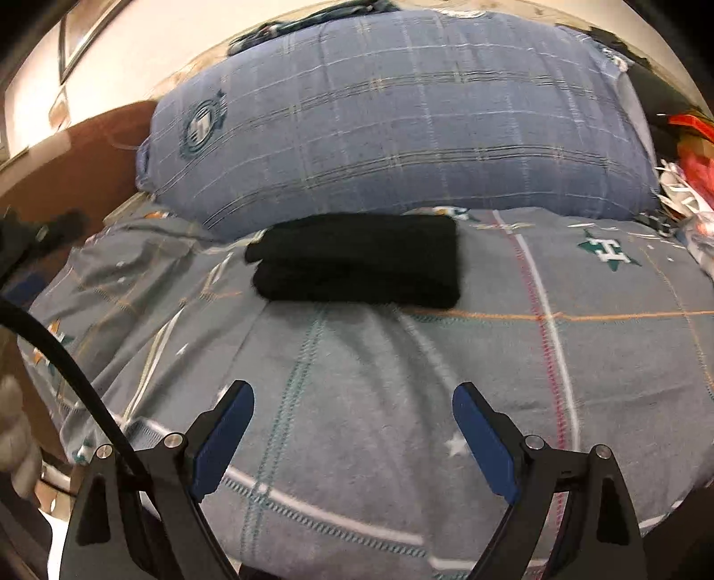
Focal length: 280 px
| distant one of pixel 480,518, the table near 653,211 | Table not visible |
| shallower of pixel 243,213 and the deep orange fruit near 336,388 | Not found |
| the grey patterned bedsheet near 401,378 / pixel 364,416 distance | 0.039m |
